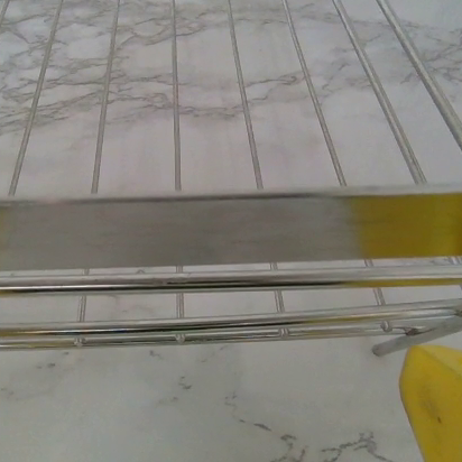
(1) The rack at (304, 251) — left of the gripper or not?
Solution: No.
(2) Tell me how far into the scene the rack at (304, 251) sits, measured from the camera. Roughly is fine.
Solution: 75 mm, roughly.
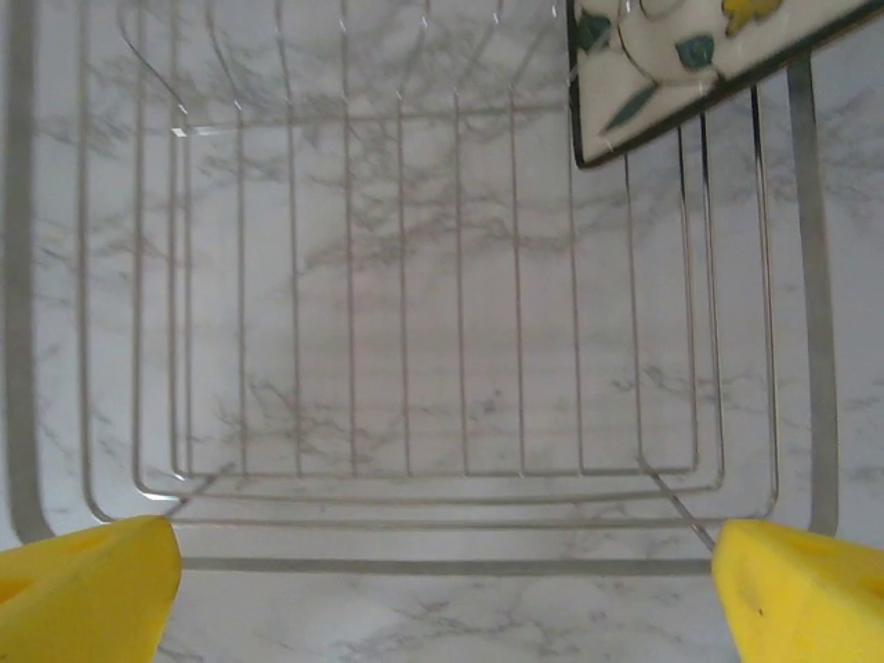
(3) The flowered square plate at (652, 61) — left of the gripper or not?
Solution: No.
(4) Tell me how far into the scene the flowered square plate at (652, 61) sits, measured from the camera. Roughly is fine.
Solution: 236 mm, roughly.
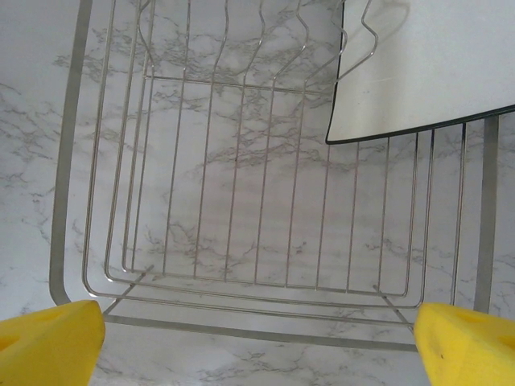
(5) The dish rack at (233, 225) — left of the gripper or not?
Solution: Yes.
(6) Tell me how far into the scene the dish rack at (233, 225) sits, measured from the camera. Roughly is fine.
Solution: 335 mm, roughly.
